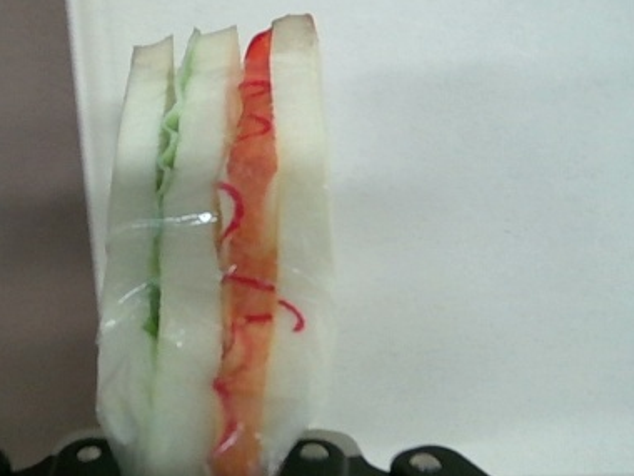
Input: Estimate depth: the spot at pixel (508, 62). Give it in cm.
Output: 24.9 cm
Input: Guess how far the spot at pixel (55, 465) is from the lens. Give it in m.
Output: 0.113 m
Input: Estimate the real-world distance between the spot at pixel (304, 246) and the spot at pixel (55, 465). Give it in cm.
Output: 6.2 cm
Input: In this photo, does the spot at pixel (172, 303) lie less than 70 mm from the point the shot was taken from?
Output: no
